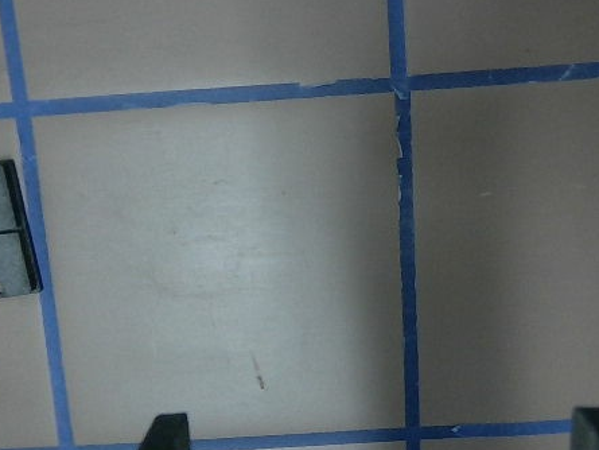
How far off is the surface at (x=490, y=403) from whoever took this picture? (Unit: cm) 43.2cm
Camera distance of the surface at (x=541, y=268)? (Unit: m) 0.408m
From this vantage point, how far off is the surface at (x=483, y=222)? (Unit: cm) 40.3cm
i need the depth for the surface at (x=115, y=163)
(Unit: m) 0.407m
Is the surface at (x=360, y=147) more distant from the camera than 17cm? Yes
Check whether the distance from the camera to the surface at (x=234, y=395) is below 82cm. Yes
